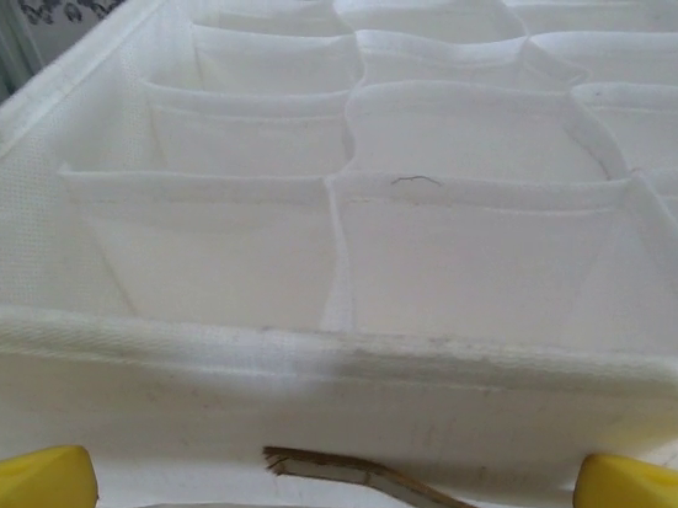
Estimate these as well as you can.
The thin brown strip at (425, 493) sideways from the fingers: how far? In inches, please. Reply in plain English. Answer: Taken left-right from the claw, the thin brown strip at (425, 493) is located 0.7 inches right.
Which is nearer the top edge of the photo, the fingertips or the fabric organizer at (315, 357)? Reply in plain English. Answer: The fabric organizer at (315, 357) is closer to the top edge than the fingertips.
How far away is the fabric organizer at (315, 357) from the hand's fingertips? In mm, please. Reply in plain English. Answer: The distance from the fingertips to the fabric organizer at (315, 357) is 31 millimeters.
